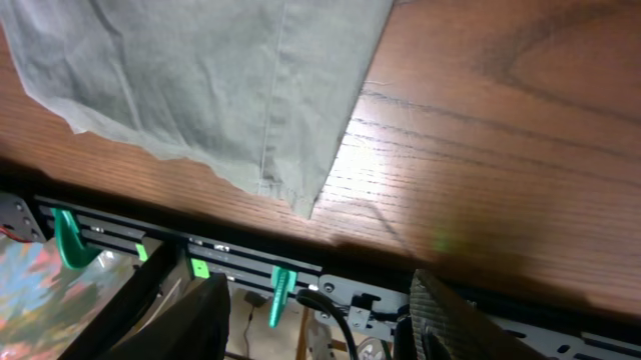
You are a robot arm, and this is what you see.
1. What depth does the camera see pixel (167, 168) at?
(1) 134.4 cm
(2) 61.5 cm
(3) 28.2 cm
(3)
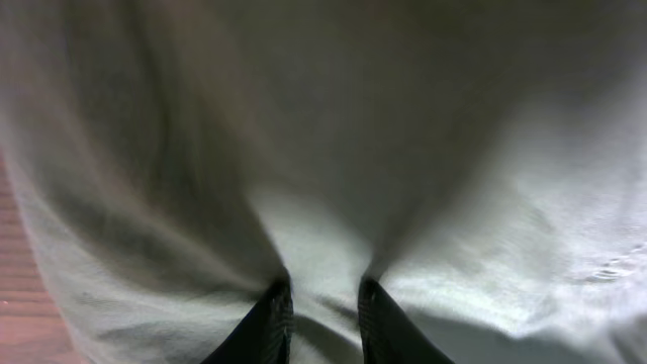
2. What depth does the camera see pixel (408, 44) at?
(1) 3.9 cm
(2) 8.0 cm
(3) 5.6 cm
(2)
